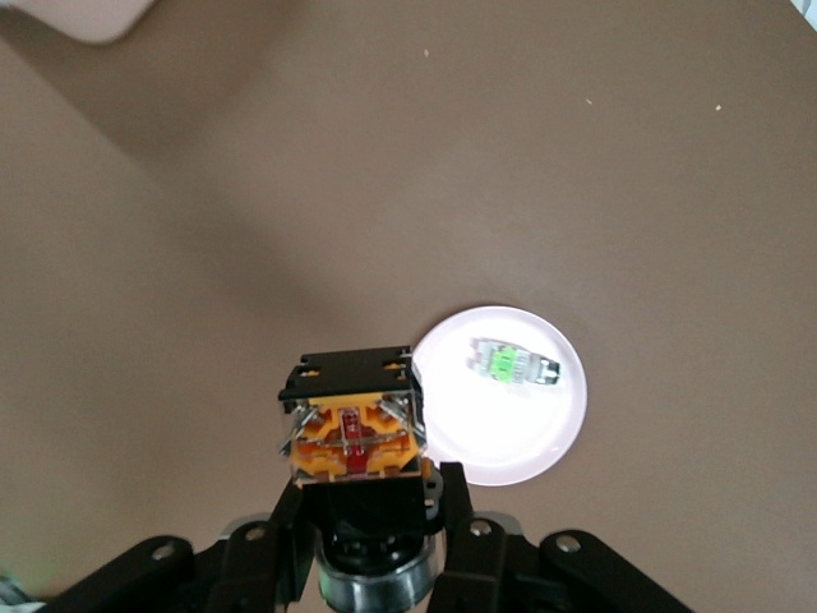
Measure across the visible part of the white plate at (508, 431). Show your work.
True size ≈ 18.2 cm
Edge pixels: (490, 307), (516, 481)
Size in pixels = √((516 − 490)² + (481 − 307)²) = 176 px
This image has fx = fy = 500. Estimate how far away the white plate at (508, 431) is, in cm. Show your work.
Depth = focal length × true size / size in pixels = 500 × 18.2 / 176 = 51.7 cm
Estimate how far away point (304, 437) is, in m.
0.12
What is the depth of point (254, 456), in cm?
51.6
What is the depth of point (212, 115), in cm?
48.3
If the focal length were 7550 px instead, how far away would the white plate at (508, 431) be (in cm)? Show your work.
Depth = focal length × true size / size in pixels = 7550 × 18.2 / 176 = 780.7 cm
